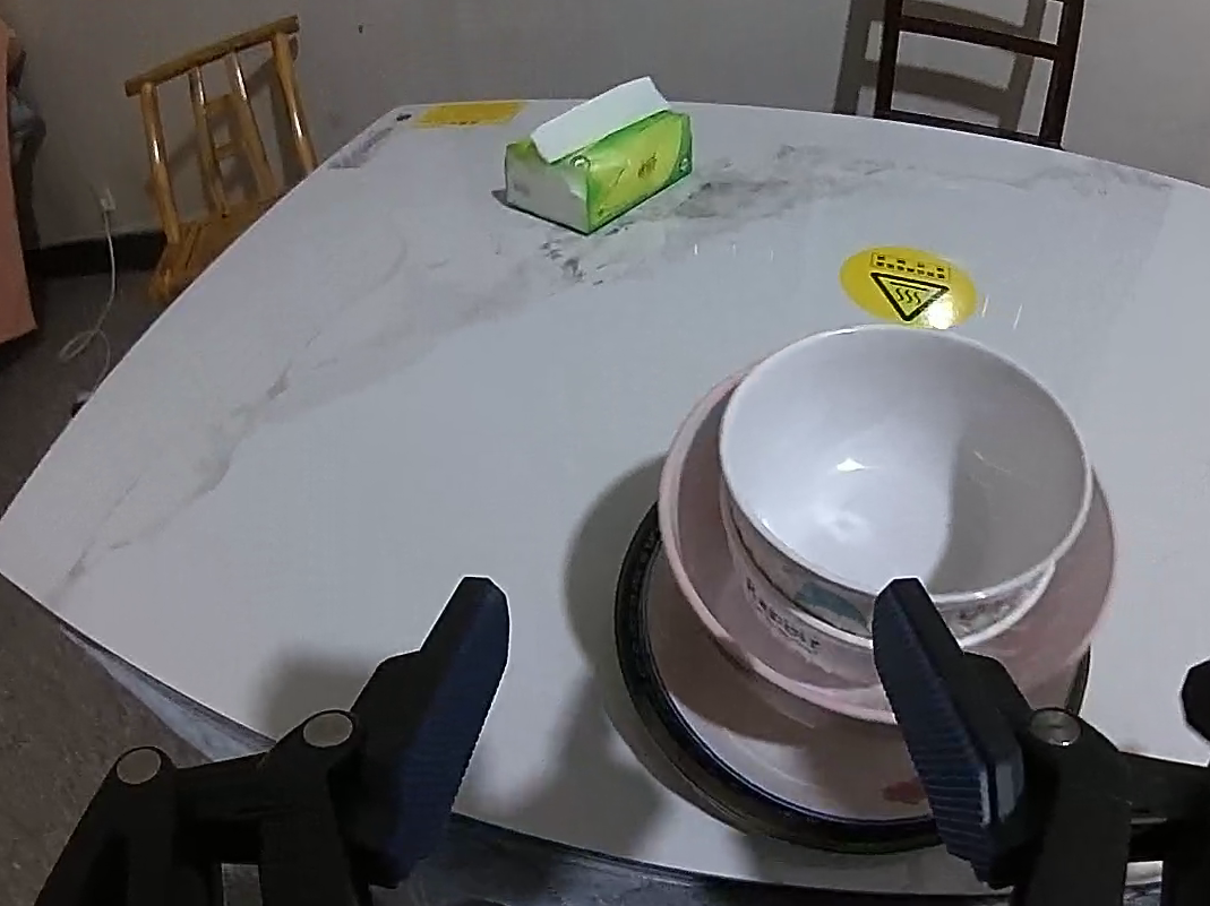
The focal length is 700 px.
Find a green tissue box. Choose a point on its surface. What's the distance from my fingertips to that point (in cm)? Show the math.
Where the fingertips would meet: at (688, 592), depth ≈ 13.1 cm
Green tissue box: at (638, 160), depth ≈ 51.8 cm
Ahead = object depth - fingertip depth = 51.8 - 13.1 = 38.7 cm
Right of the fingertips ≈ -3.9 cm
Down from the fingertips ≈ -23.1 cm
Distance = √(ahead² + right² + down²) = √(38.7² + (-3.9)² + (-23.1)²) = 45.2 cm
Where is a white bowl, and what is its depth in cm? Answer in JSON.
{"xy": [877, 455], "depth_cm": 24.8}
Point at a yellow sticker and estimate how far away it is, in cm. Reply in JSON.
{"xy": [909, 287], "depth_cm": 46.3}
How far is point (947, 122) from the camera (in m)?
1.14
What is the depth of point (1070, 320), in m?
0.44
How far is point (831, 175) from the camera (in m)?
0.59
